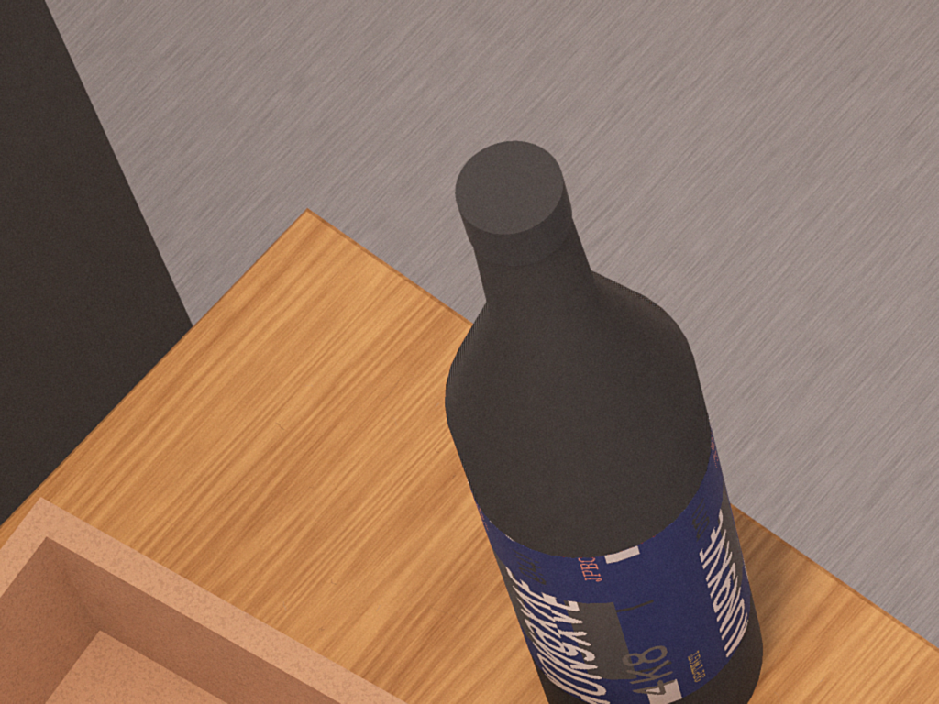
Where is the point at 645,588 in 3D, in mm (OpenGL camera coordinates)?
(54, -72, -1241)

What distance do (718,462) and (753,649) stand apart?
0.112 metres

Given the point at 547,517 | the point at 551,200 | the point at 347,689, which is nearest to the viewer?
the point at 551,200

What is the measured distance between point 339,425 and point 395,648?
9.1 centimetres

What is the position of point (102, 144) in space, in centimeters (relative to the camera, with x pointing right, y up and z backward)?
(-14.8, 8.4, -163.7)

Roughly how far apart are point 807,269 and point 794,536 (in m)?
0.187

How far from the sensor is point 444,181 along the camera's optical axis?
8.546 ft

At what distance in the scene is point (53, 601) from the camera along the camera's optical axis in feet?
4.476

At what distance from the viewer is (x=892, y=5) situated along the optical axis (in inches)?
102.91

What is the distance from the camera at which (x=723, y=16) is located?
8.635ft

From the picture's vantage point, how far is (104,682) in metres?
1.391

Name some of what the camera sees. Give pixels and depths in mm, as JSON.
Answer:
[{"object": "bottle", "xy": [593, 460], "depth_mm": 1178}]

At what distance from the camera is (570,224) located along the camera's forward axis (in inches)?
44.00

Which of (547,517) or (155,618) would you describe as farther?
(155,618)

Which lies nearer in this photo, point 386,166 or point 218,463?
point 218,463

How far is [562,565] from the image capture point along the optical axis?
4.017ft

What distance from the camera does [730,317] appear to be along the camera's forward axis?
8.267ft

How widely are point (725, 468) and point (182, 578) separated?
1171mm
